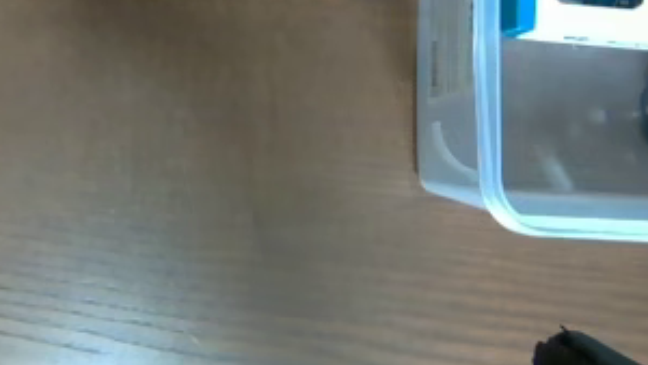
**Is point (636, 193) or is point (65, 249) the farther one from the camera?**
Point (636, 193).

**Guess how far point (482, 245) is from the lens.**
Approx. 0.372 metres.

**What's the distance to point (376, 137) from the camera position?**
Approx. 0.358 metres.

